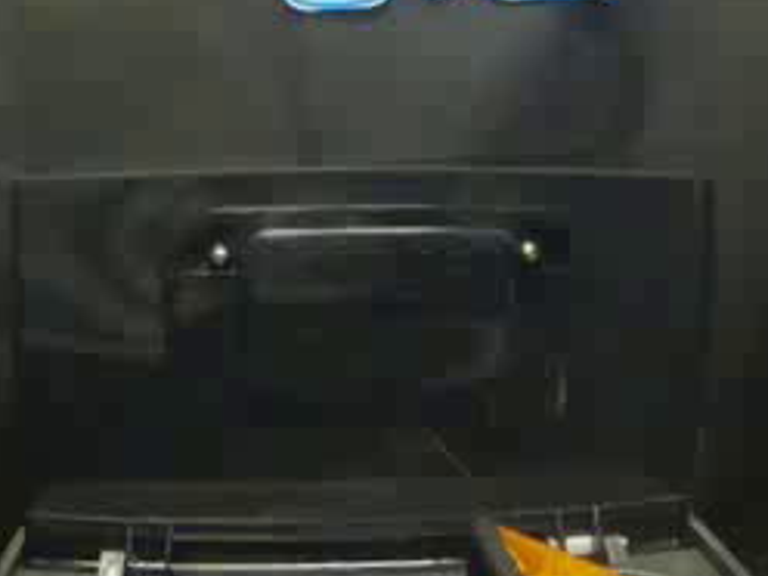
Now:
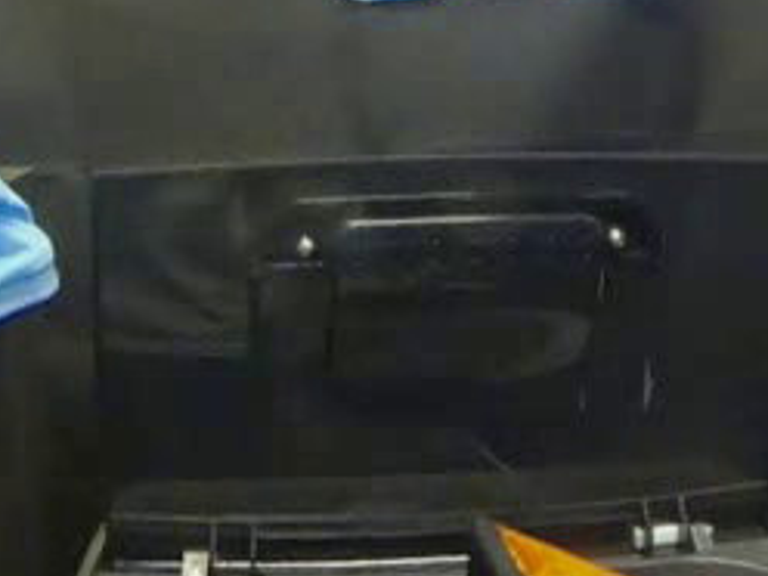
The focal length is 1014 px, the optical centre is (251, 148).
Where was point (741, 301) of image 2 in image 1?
[659, 315]
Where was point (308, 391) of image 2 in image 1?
[224, 397]
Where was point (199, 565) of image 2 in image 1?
[116, 565]
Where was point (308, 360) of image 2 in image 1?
[224, 366]
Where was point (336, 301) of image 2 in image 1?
[253, 309]
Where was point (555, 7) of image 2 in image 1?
[498, 20]
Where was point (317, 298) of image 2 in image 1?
[234, 306]
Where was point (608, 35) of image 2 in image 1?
[550, 49]
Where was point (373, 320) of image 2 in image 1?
[288, 327]
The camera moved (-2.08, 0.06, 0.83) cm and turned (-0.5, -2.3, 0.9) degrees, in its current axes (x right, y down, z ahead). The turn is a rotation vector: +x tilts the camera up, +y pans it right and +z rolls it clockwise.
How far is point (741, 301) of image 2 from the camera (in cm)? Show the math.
In image 1: (659, 315)
Lens distortion: too large to triangulate
Estimated depth ≈ 49.2 cm
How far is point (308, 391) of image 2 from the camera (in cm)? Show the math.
In image 1: (224, 397)
Lens distortion: too large to triangulate
Estimated depth ≈ 51.2 cm
